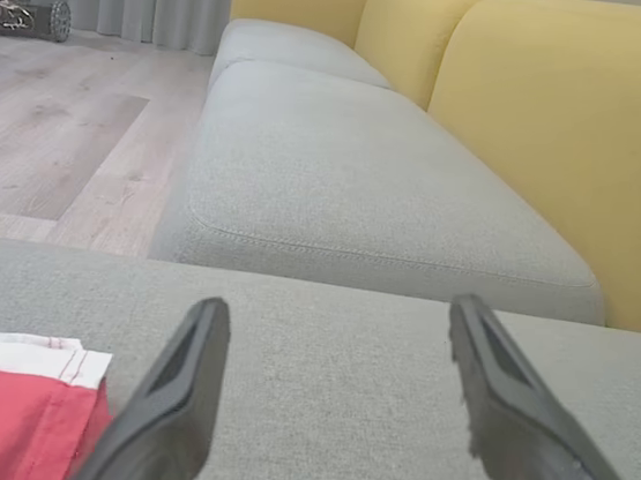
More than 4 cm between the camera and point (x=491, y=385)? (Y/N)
Y
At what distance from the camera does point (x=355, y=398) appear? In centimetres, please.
32.3
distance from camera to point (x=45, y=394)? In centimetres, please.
24.0
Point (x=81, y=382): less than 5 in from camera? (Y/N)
N
